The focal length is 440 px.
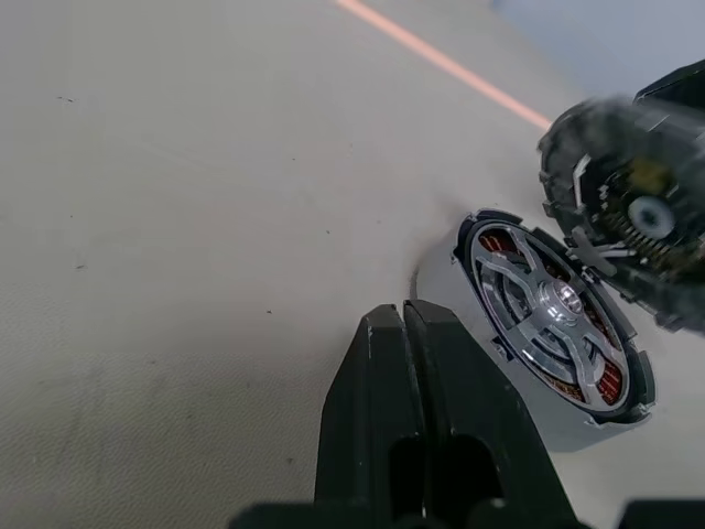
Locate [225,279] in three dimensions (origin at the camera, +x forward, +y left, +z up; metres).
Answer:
(0.134, 0.039, -0.004)

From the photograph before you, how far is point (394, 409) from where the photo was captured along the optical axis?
0.065 metres

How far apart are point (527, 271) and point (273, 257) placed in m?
0.096

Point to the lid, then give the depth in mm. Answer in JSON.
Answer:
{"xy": [605, 165], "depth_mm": 152}

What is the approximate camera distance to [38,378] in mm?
95

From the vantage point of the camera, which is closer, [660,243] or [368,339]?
[368,339]

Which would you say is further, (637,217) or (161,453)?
(637,217)

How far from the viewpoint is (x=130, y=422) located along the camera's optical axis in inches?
3.92

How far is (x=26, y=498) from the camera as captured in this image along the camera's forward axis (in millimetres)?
83

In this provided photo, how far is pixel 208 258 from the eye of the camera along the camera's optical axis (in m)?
0.135

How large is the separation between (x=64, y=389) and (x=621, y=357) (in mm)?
182

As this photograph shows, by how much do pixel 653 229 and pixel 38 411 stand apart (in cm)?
18.5

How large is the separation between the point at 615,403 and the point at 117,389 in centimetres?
15.4

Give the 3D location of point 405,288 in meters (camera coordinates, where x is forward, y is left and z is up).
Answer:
(0.170, -0.020, -0.008)

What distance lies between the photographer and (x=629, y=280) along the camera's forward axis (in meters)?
0.165

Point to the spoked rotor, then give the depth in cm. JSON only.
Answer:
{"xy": [557, 298], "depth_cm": 16.9}

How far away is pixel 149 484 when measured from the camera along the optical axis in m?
0.095

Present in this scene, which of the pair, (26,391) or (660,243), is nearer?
(26,391)

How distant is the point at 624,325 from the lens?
17.8 centimetres
